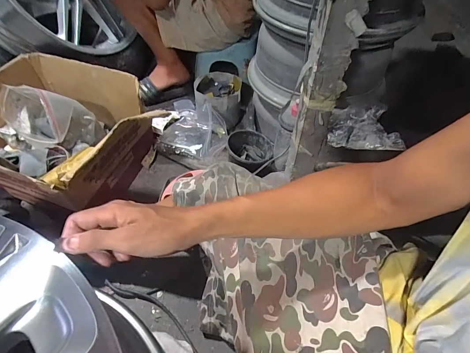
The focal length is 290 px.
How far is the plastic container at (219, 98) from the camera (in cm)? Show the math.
Edge pixels: (228, 72), (228, 130)
Real span ≈ 18.9 cm
Span in the image = 130 − 72 = 58 px
Distance from the camera = focal length × real span ÷ span in the image = 290 × 18.9 ÷ 58 = 94.5 cm
